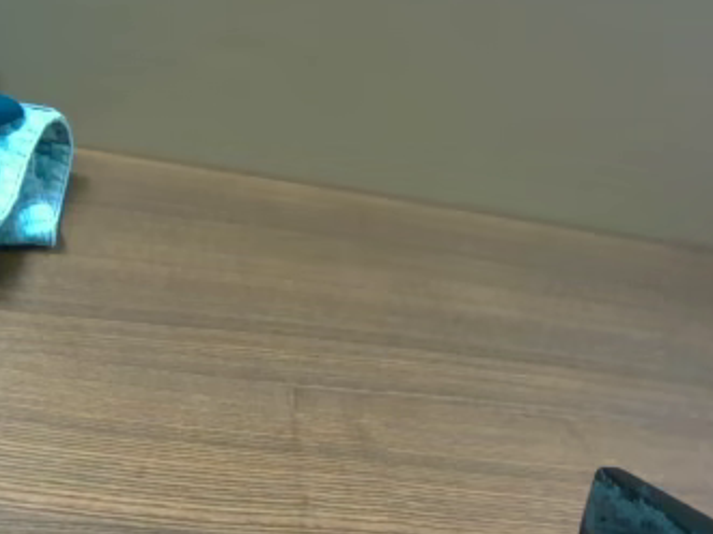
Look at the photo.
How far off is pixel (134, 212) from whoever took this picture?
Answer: 50.4 cm.
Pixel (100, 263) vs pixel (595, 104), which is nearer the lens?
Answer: Pixel (100, 263).
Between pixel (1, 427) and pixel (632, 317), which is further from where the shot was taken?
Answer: Pixel (632, 317).
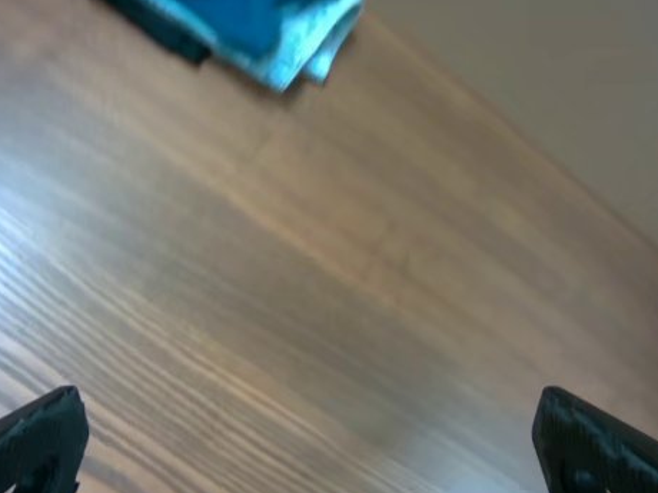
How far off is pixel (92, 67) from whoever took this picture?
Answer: 42.3 cm.
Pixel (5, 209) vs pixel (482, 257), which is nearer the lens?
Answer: Pixel (5, 209).
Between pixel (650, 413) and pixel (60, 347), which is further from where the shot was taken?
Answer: Pixel (650, 413).
